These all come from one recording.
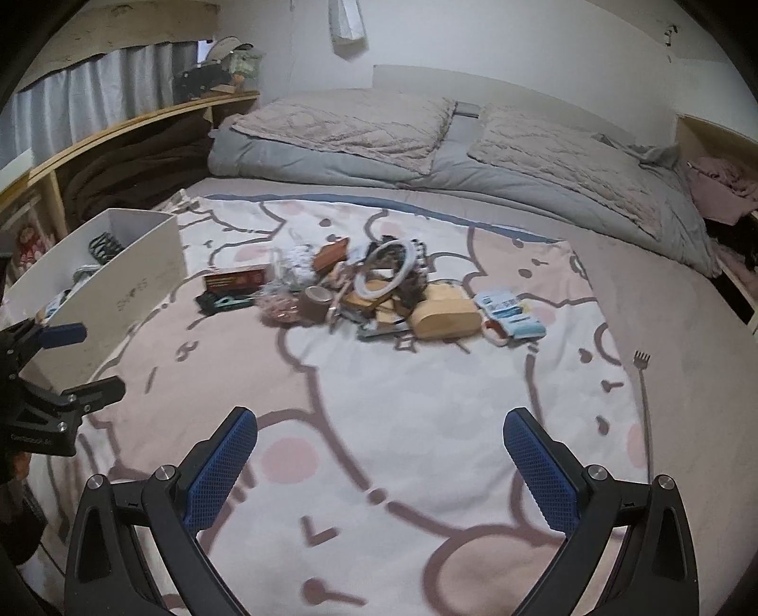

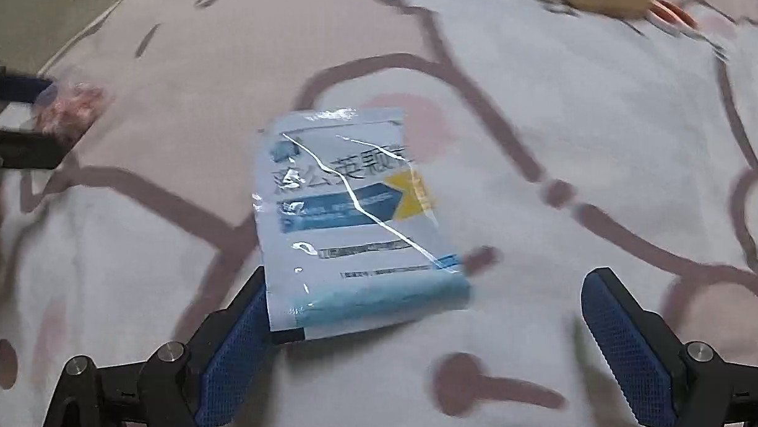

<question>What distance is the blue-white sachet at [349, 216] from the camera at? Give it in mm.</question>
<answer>124 millimeters</answer>
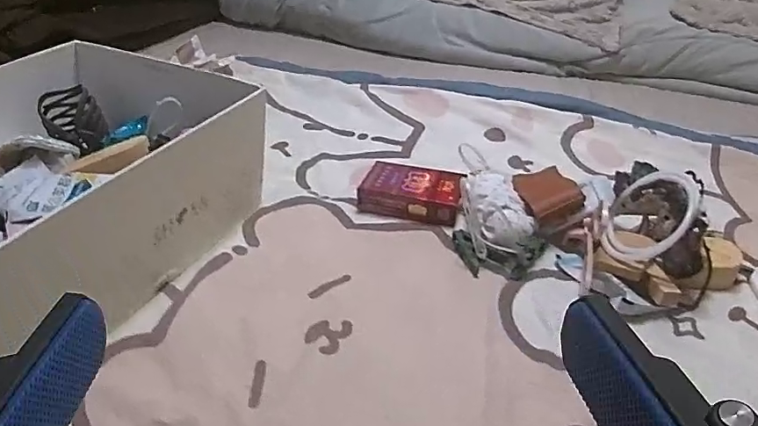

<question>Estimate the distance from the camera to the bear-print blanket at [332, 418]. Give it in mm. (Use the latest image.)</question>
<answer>271 millimeters</answer>
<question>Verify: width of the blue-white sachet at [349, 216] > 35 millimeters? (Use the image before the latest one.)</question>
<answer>yes</answer>
